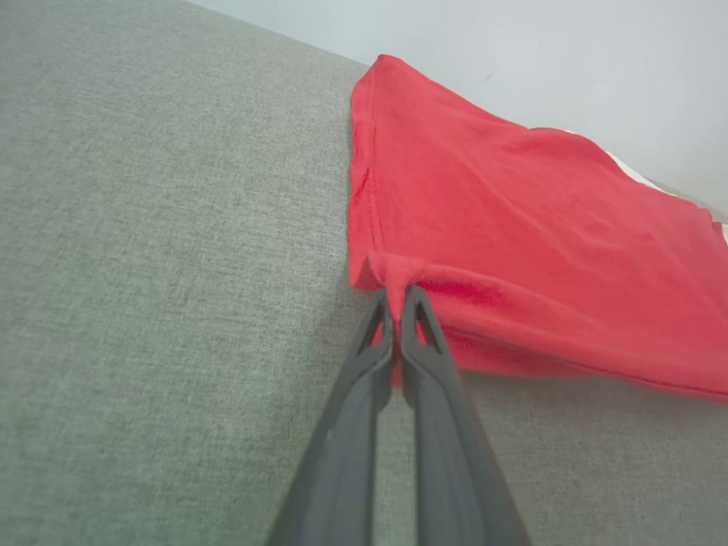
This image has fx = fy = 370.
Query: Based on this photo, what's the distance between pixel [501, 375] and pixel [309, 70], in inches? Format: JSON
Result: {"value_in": 10.4}
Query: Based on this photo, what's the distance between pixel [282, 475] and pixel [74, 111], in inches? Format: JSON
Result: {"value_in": 7.5}
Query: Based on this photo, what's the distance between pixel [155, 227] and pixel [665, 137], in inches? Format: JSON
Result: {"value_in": 31.5}
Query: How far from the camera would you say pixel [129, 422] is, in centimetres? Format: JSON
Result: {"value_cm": 11.4}
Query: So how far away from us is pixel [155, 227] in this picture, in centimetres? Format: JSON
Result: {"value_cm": 15.3}
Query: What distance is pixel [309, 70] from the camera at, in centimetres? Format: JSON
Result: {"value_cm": 29.2}
